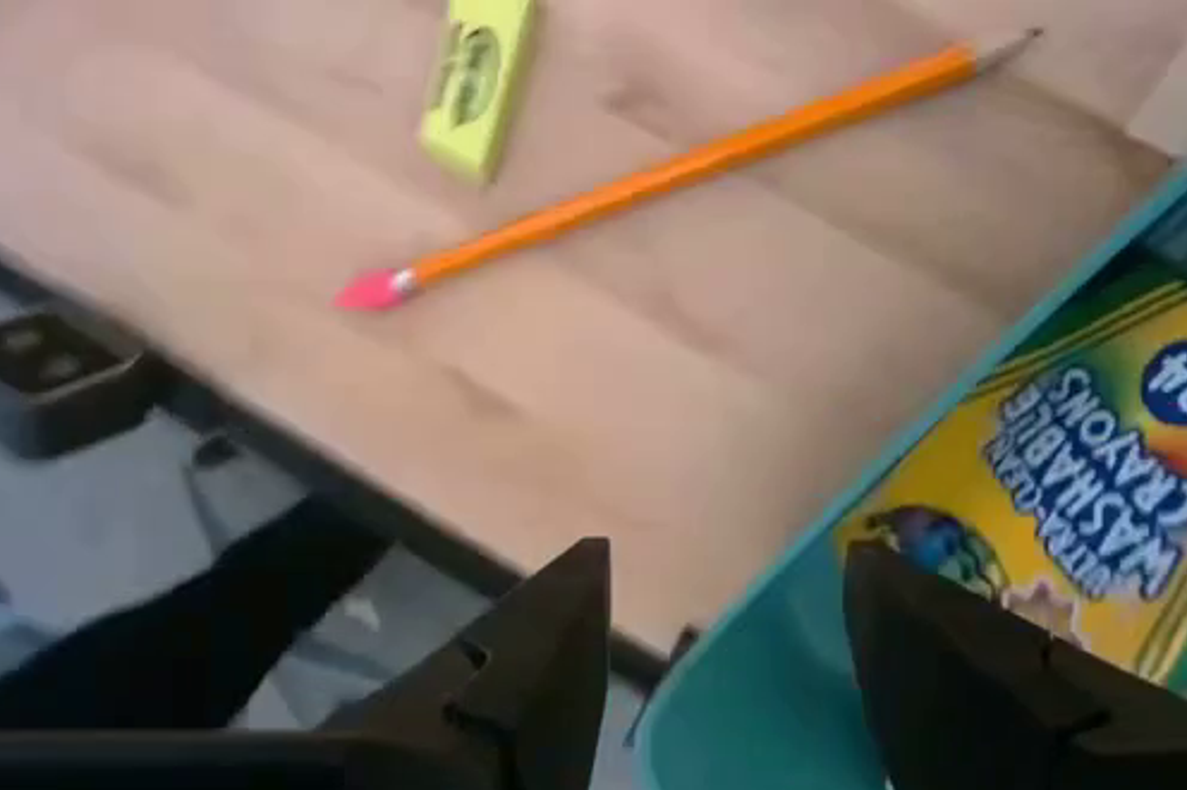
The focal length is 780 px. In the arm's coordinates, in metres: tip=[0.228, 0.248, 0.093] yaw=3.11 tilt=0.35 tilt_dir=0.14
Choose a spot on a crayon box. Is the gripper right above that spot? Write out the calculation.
Crayon box: pixel (1090, 489)
Where the gripper would land: (846, 348)
Error right in the picture: about 0.053 m
Error up in the picture: about -0.006 m
Picture right, in the arm's axes = (cos(yaw), sin(yaw)) = (cos(3.11), sin(3.11)) = (-1.000, 0.032)
Picture up, in the arm's axes = (-sin(yaw), cos(yaw)) = (-0.032, -1.000)
Move = error right * picture right + error up * picture up = 0.053 * (-1.000, 0.032) + (-0.006) * (-0.032, -1.000) = (-0.053, 0.008) m
Target = tip + move = (0.228, 0.248) + (-0.053, 0.008) = (0.175, 0.256) m
Length of the move = sqrt((-0.053)^2 + 0.008^2) = 0.054 m
Lined up (within 0.02 m)? 0.054 >= 0.02, so no
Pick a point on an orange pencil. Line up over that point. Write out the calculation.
Orange pencil: pixel (683, 168)
Where the gripper would land: (846, 348)
Error right in the picture: about -0.043 m
Error up in the picture: about 0.044 m
Picture right, in the arm's axes = (cos(yaw), sin(yaw)) = (cos(3.11), sin(3.11)) = (-1.000, 0.032)
Picture up, in the arm's axes = (-sin(yaw), cos(yaw)) = (-0.032, -1.000)
Move = error right * picture right + error up * picture up = -0.043 * (-1.000, 0.032) + 0.044 * (-0.032, -1.000) = (0.042, -0.045) m
Target = tip + move = (0.228, 0.248) + (0.042, -0.045) = (0.270, 0.203) m
Length of the move = sqrt(0.042^2 + (-0.045)^2) = 0.062 m
Lined up already (within 0.02 m)? 0.062 >= 0.02, so no
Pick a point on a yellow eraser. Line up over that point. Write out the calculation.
Yellow eraser: pixel (482, 84)
Where the gripper would land: (846, 348)
Error right in the picture: about -0.099 m
Error up in the picture: about 0.063 m
Picture right, in the arm's axes = (cos(yaw), sin(yaw)) = (cos(3.11), sin(3.11)) = (-1.000, 0.032)
Picture up, in the arm's axes = (-sin(yaw), cos(yaw)) = (-0.032, -1.000)
Move = error right * picture right + error up * picture up = -0.099 * (-1.000, 0.032) + 0.063 * (-0.032, -1.000) = (0.097, -0.066) m
Target = tip + move = (0.228, 0.248) + (0.097, -0.066) = (0.325, 0.182) m
Length of the move = sqrt(0.097^2 + (-0.066)^2) = 0.117 m
Lined up already (within 0.02 m)? 0.117 >= 0.02, so no
